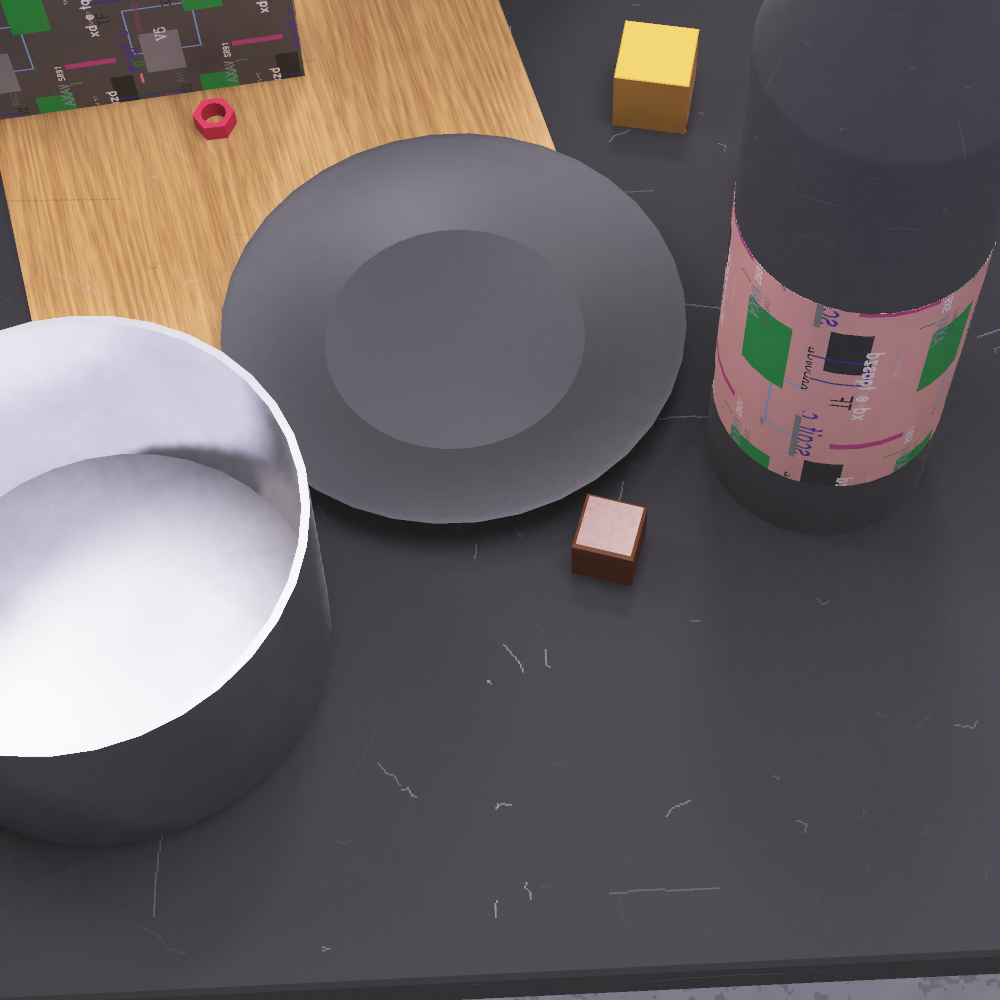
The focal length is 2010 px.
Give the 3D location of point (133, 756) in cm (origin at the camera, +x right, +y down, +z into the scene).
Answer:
(-12.0, 8.4, 66.0)

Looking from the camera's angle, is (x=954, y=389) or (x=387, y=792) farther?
(x=954, y=389)

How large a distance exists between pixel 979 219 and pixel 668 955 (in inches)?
10.89

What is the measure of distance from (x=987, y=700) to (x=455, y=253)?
0.285 meters

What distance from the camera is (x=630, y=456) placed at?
80.3 cm

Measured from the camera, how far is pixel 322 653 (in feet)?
2.447

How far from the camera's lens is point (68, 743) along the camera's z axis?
0.745 meters

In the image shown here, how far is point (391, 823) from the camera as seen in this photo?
0.733 metres

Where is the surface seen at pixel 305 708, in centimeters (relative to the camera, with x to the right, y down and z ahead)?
(-7.2, 7.7, 74.2)

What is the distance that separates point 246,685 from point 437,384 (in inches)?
7.46

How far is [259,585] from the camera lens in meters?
0.773

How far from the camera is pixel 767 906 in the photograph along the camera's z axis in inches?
28.12

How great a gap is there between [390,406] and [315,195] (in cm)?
10.3

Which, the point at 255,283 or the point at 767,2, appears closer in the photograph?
the point at 767,2

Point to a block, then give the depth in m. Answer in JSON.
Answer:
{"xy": [655, 77], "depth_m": 0.854}

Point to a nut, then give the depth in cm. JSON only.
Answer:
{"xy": [214, 110], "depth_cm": 88.6}

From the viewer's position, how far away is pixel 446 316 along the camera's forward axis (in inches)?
32.68

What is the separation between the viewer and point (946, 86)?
1.861ft

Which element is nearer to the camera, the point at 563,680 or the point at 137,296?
the point at 563,680
